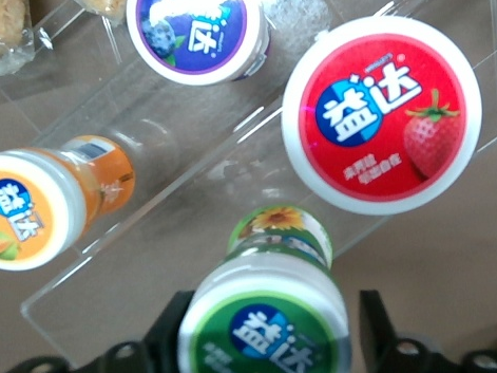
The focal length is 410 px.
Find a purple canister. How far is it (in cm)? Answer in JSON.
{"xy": [193, 14], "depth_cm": 16.3}
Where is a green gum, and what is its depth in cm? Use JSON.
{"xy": [267, 338], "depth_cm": 12.1}
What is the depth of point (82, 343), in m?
0.22
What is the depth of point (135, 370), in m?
0.10
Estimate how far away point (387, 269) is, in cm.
36.5
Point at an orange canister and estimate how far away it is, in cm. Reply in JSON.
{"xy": [38, 207], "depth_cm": 18.0}
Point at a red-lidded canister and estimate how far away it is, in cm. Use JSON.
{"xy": [383, 116], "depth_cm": 10.9}
